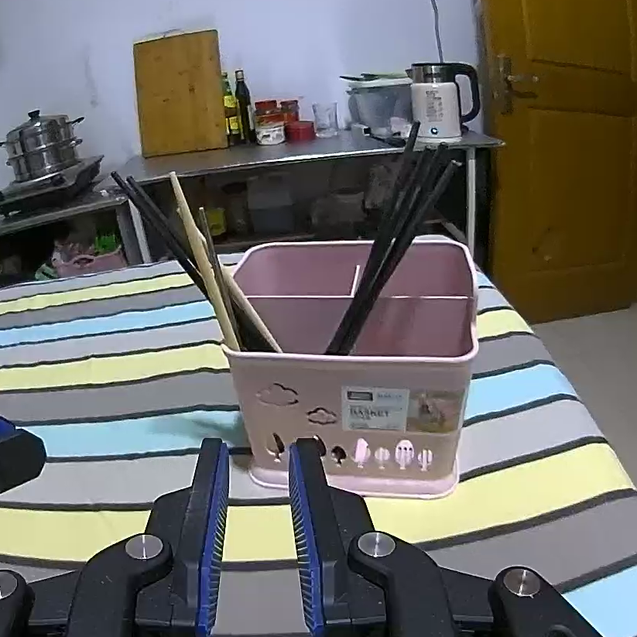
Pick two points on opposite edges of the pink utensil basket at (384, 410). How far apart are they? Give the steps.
True span ≈ 13.6 cm
Opposite edges: (231, 367), (470, 367)
Span in pixels = 470 - 231 = 239 px
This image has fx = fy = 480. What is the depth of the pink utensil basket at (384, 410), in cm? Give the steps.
Depth = focal length · true span / span in pixels = 480 · 13.6 / 239 = 27.3 cm
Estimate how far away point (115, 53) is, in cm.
146.3
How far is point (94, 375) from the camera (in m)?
0.473
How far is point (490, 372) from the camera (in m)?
0.375
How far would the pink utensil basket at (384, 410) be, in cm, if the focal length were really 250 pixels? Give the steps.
Depth = focal length · true span / span in pixels = 250 · 13.6 / 239 = 14.2 cm
